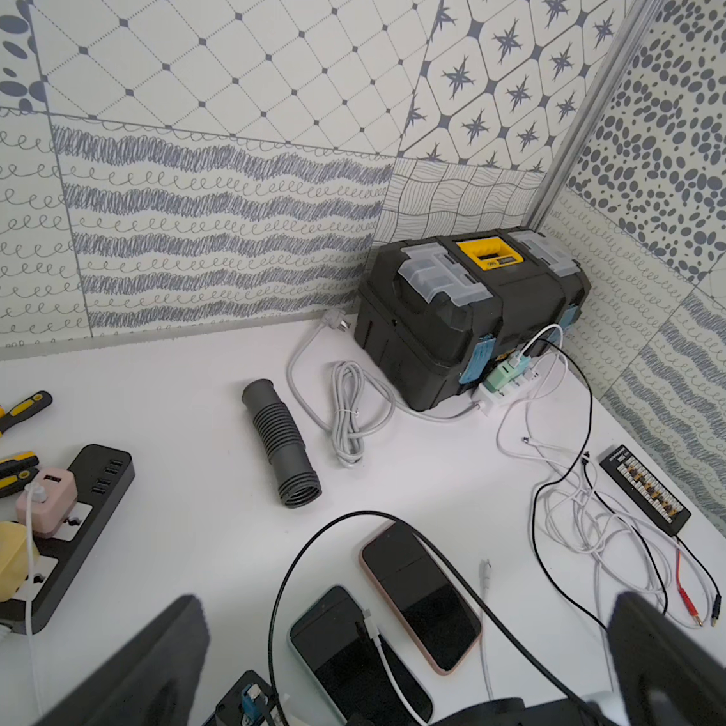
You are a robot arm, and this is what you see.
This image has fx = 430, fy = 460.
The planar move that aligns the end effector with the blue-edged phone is 7.0 cm left and 32.7 cm down.
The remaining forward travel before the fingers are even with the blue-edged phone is 19.2 cm.
